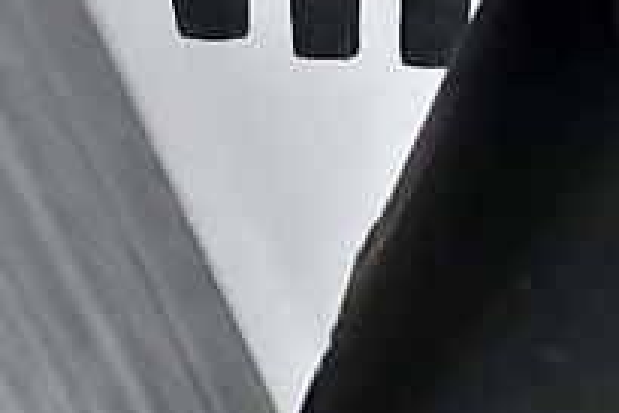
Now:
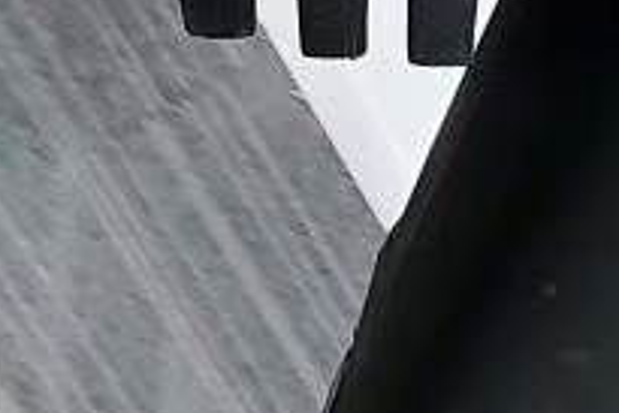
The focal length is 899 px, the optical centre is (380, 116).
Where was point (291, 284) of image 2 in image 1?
[21, 113]
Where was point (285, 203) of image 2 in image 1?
[23, 35]
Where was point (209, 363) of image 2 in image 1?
out of view
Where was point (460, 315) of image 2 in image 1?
on the gripper
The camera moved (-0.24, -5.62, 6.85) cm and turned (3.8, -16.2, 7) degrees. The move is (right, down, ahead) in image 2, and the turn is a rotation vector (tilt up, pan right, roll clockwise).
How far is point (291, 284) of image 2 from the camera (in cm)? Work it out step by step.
Same point in image 1: (21, 113)
Lens distortion: small
Corrected for the turn = (21, 113) rotated by (-3.8, 16.2, -7) degrees = (297, 197)
Shift in y = 197 - 284 = -87 px
Pixels from centre = 197 - 116 = 81 px
Depth = (focal length * move down - pixels from centre * move ahead) / shift = (899 * (-5.62) - 81 * 6.85) / (-87) = (-5052.38 - 554.85) / (-87) = -5607.23 / (-87) = 64.5 cm
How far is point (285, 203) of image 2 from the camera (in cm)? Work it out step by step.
Same point in image 1: (23, 35)
Lens distortion: small
Corrected for the turn = (23, 35) rotated by (-3.8, 16.2, -7) degrees = (291, 125)
Shift in y = 125 - 203 = -78 px
Pixels from centre = 125 - 116 = 9 px
Depth = (focal length * move down - pixels from centre * move ahead) / shift = (899 * (-5.62) - 9 * 6.85) / (-78) = (-5052.38 - 61.65) / (-78) = -5114.03 / (-78) = 65.6 cm
